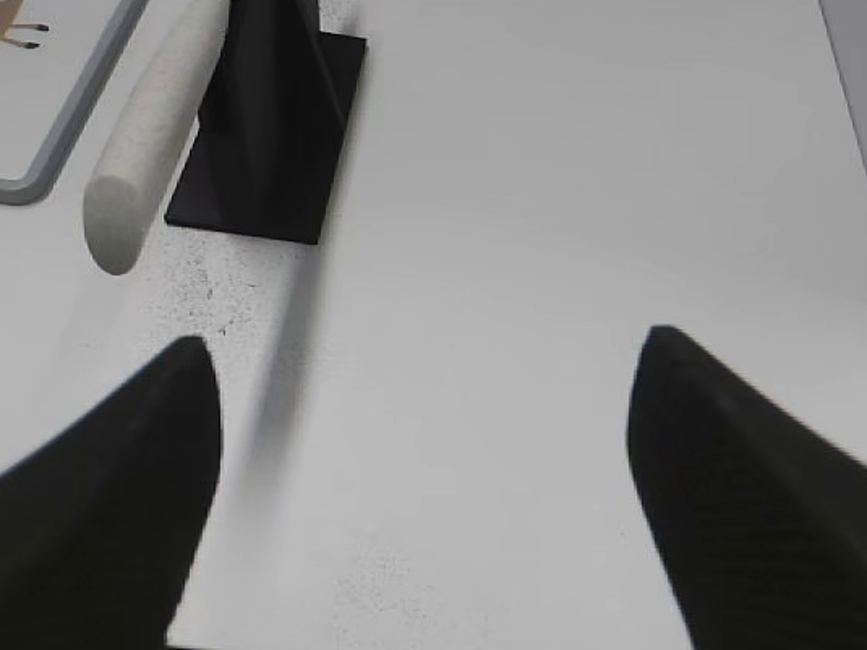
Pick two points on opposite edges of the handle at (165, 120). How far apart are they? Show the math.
Real size ≈ 2.2 cm
Edge pixels: (125, 104), (190, 131)
Apparent size = √((190 - 125)² + (131 - 104)²) = 70 px
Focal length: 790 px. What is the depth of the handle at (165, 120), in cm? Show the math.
Distance = focal length · real size / apparent size = 790 · 2.2 / 70 = 24.8 cm
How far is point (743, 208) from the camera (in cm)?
44.7
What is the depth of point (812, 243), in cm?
43.7
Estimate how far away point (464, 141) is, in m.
0.458
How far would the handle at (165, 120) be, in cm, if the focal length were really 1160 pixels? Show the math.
Distance = focal length · real size / apparent size = 1160 · 2.2 / 70 = 36.5 cm
